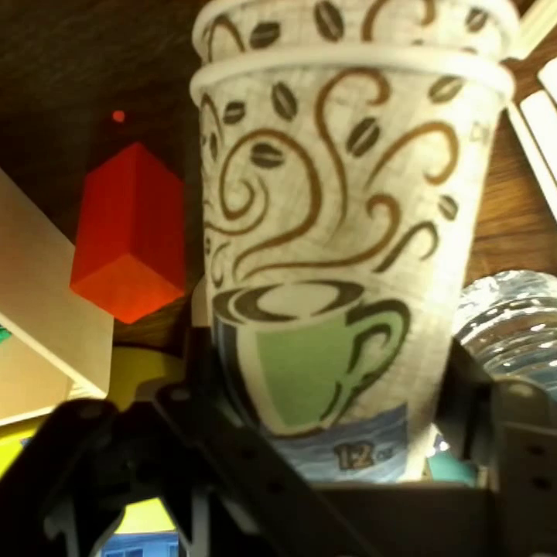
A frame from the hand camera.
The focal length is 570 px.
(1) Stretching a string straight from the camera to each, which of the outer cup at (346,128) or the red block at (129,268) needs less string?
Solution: the outer cup
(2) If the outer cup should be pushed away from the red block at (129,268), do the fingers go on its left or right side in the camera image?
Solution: left
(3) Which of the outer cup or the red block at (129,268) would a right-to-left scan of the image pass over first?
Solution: the outer cup
